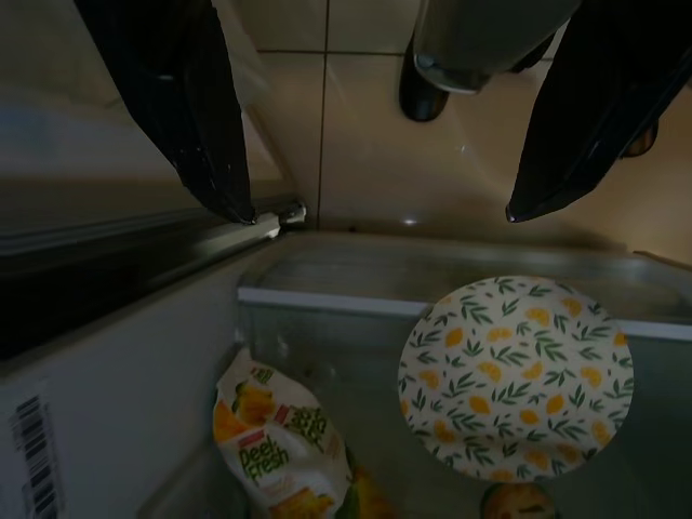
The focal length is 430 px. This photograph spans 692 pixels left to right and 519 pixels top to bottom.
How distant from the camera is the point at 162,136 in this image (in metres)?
0.075

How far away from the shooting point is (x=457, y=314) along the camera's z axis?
249mm

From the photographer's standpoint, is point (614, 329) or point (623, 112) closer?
point (623, 112)

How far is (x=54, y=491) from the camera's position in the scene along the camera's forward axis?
0.128m

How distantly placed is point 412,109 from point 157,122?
0.563 meters

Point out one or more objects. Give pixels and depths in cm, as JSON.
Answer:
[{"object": "snack bag", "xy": [275, 442], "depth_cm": 23.1}]

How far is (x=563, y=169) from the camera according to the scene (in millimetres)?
83

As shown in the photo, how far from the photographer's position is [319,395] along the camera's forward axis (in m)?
0.270

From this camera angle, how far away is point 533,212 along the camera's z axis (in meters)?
0.099

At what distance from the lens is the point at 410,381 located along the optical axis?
0.841 feet

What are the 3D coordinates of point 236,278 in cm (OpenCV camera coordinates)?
(-6.9, 0.7, 26.6)

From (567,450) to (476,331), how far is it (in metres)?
0.091

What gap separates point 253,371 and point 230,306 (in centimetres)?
4.2

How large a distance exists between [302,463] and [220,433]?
0.047 m

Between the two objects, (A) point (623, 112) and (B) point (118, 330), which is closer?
(A) point (623, 112)

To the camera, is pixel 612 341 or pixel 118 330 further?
pixel 612 341

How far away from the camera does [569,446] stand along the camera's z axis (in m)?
0.253

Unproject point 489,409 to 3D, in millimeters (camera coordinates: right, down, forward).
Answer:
(85, 85, 255)
